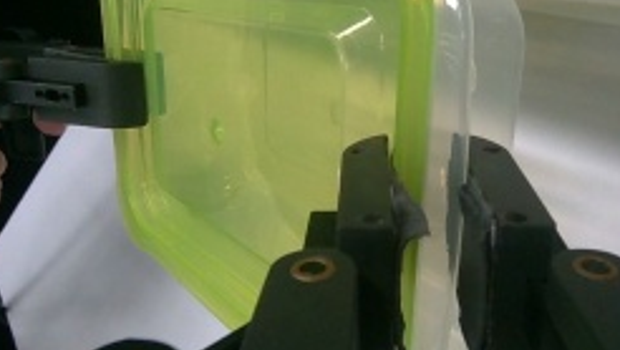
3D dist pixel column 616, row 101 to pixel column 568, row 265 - 12.7 cm
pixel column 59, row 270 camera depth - 40.9 cm
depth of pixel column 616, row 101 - 16.8 cm
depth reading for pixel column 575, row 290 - 6.1 cm
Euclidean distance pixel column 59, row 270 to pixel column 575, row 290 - 40.8 cm
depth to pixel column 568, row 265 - 6.6 cm
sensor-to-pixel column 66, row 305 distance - 38.2 cm
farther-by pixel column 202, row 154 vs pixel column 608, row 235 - 4.0 cm
